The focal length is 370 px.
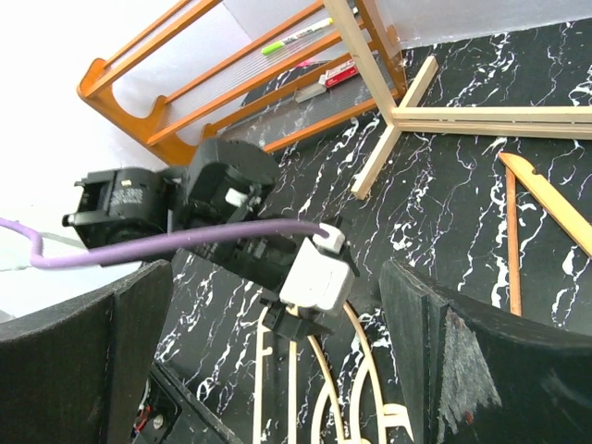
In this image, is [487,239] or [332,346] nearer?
[487,239]

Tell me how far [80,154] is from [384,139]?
601 millimetres

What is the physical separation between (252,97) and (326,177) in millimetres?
406

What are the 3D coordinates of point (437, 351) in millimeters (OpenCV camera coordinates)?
(37, 34, 96)

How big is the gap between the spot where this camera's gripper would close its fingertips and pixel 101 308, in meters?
0.07

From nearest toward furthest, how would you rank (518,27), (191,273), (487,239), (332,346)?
(487,239) < (332,346) < (518,27) < (191,273)

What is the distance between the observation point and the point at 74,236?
0.957 ft

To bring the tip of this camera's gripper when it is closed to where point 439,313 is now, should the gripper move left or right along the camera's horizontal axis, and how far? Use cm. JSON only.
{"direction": "right", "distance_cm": 4.5}

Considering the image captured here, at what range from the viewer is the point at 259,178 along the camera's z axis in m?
0.30

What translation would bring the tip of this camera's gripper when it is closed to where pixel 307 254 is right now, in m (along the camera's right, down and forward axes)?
(0.017, 0.007, 0.147)

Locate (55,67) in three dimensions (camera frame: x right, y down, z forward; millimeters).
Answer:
(-453, -295, 674)

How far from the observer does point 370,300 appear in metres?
0.47

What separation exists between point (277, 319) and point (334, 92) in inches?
20.37

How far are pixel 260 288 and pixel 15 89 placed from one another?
56.6cm

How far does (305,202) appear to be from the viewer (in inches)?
24.47

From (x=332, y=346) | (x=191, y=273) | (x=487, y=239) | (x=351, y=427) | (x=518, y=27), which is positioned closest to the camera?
(x=351, y=427)

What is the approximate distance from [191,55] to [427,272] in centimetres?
72.5

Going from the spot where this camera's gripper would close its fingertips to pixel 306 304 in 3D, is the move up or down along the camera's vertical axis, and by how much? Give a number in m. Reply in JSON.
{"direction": "down", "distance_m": 0.045}

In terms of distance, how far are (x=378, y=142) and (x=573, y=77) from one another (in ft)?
0.84

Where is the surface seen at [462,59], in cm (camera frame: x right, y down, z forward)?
(26.9, -26.8, 58.3)

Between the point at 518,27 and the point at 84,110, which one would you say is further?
the point at 84,110

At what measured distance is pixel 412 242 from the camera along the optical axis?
472 mm

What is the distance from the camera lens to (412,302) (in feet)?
0.38

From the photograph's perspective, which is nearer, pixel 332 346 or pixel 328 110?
pixel 332 346

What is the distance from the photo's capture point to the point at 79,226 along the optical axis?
28.3 centimetres

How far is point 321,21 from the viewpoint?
554mm

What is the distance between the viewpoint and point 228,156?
29.3 cm
